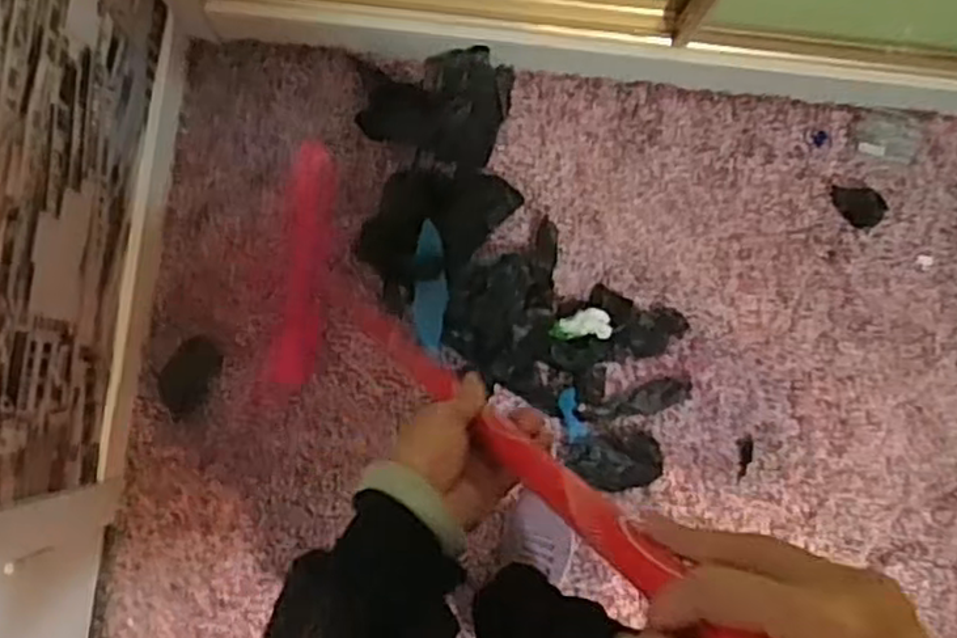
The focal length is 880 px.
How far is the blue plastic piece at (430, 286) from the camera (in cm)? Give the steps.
Edge pixels: (435, 225), (427, 349)
Real size: about 17.2 cm
Size in the image = sqrt((435 - 427)^2 + (349 - 225)^2) = 124 px
Depth = focal length * real size / size in the image = 880 * 17.2 / 124 = 122.1 cm
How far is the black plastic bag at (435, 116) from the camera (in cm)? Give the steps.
Edge pixels: (358, 109), (510, 108)
Real size: about 21.7 cm
Size in the image = sqrt((510 - 358)^2 + (109 - 108)^2) = 152 px
Depth = focal length * real size / size in the image = 880 * 21.7 / 152 = 125.6 cm
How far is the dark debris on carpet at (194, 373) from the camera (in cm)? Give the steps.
Edge pixels: (216, 340), (165, 409)
Real size: about 12.3 cm
Size in the image = sqrt((216 - 165)^2 + (409 - 340)^2) = 86 px
Depth = focal length * real size / size in the image = 880 * 12.3 / 86 = 125.9 cm
